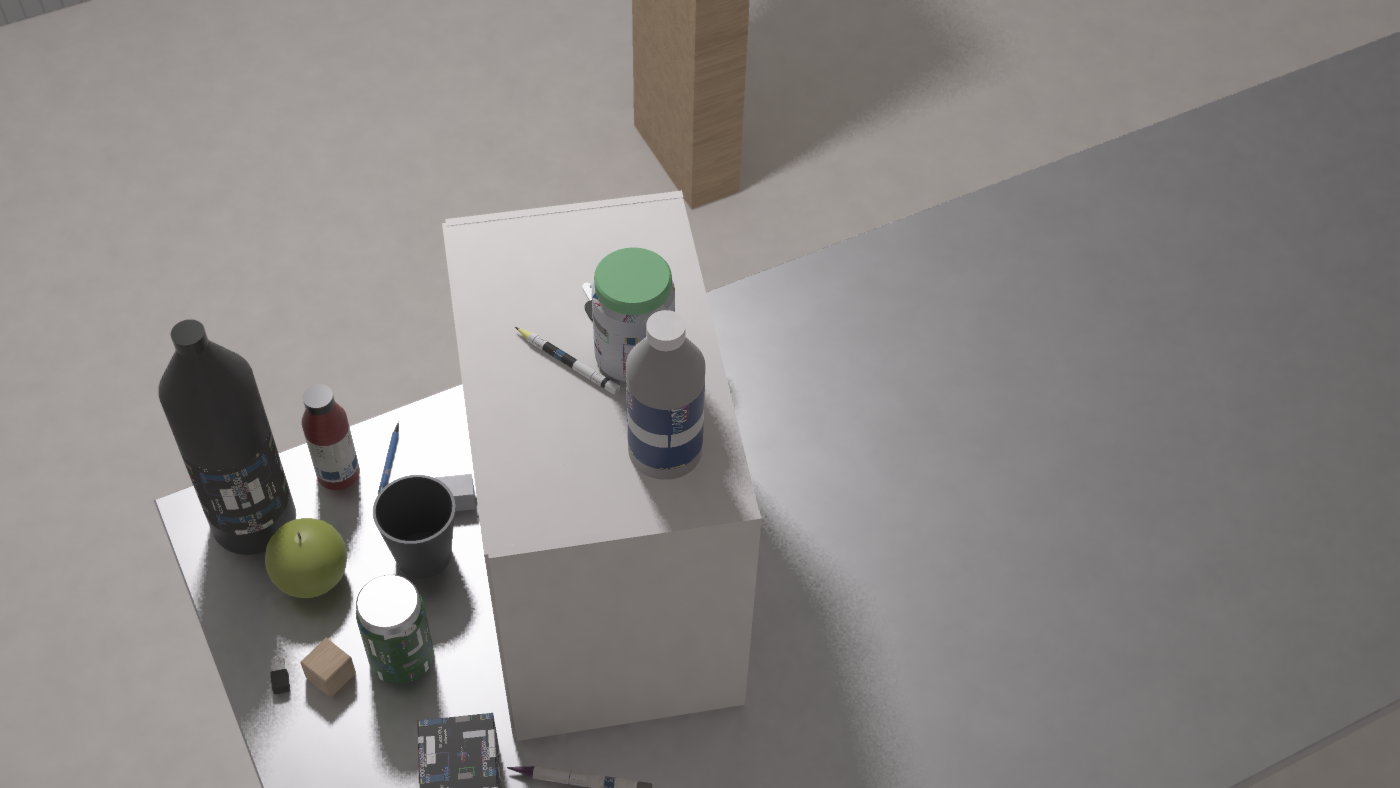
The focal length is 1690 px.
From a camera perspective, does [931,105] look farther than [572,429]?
Yes

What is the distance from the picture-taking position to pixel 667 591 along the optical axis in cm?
145.2

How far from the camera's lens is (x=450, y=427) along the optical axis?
184.7 cm

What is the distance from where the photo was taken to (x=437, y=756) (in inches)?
60.55

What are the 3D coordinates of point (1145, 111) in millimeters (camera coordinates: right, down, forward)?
(903, -573, 3436)

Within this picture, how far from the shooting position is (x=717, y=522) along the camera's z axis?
4.535ft

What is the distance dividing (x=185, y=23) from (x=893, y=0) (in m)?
1.49

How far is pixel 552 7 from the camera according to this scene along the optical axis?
141.33 inches

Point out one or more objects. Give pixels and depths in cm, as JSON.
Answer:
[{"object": "pen", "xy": [389, 458], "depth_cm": 181.2}, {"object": "jar", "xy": [627, 303], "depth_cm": 138.2}]

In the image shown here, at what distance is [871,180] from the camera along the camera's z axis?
3.31 m

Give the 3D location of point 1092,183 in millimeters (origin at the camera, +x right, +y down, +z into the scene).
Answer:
(483, -259, 2087)

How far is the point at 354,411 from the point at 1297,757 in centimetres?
178.7

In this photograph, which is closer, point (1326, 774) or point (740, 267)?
point (1326, 774)

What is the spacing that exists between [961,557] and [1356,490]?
44.3cm

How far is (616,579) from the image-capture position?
1421 mm

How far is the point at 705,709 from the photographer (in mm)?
1648

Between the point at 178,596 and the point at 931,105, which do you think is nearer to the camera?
the point at 178,596

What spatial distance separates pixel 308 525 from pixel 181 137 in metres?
1.88
